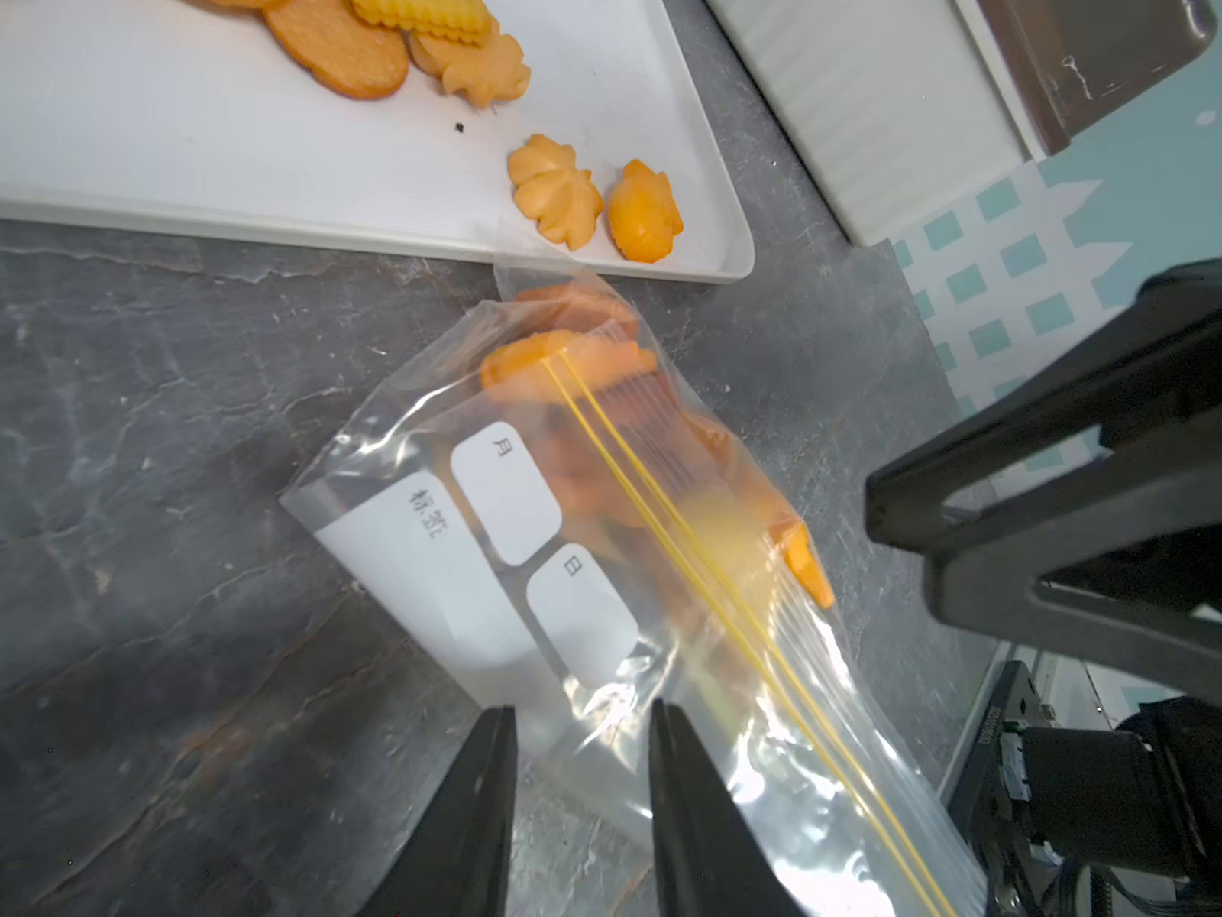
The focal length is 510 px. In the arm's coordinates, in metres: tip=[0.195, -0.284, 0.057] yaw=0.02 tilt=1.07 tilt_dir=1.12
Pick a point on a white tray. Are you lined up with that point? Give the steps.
White tray: pixel (100, 112)
Where the gripper would land if lowered straight down: (546, 732)
Offset right in the image ≈ -0.104 m
Offset up in the image ≈ 0.117 m
Image right, in the arm's axes = (cos(yaw), sin(yaw)) = (cos(0.02), sin(0.02)) = (1.000, 0.020)
Image up, in the arm's axes = (-sin(yaw), cos(yaw)) = (-0.020, 1.000)
Move = offset right × image right + offset up × image up = -0.104 × (1.000, 0.020) + 0.117 × (-0.020, 1.000) = (-0.106, 0.115) m
New position = tip + move = (0.195, -0.284) + (-0.106, 0.115) = (0.089, -0.169) m
Length of the move = √((-0.106)² + 0.115²) = 0.156 m
Lined up (within 0.02 m)? 0.156 ≥ 0.02, so no
